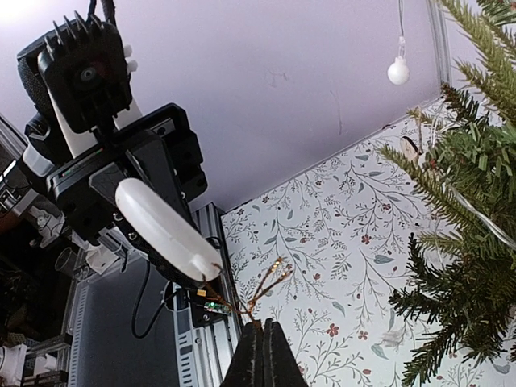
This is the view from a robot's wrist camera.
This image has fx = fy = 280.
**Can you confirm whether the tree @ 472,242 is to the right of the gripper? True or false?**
True.

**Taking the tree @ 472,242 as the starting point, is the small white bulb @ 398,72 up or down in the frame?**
up

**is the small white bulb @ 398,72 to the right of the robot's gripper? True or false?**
True.

